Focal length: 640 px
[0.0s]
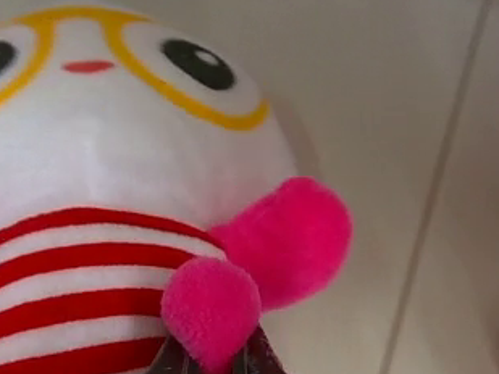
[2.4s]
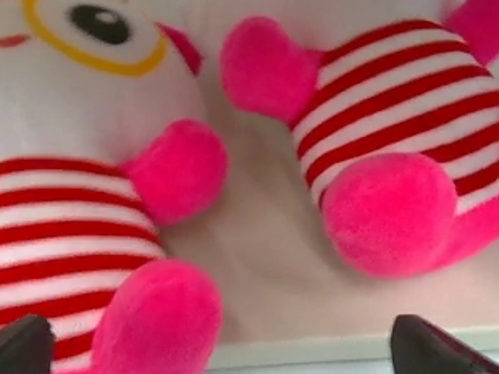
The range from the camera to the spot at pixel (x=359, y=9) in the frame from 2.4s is 0.238 metres.
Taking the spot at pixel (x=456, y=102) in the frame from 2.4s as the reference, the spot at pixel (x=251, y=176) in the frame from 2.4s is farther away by 0.056 metres.
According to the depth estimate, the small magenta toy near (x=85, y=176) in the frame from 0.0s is 0.161 metres from the camera.
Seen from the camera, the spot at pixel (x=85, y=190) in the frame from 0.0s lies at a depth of 0.159 metres.
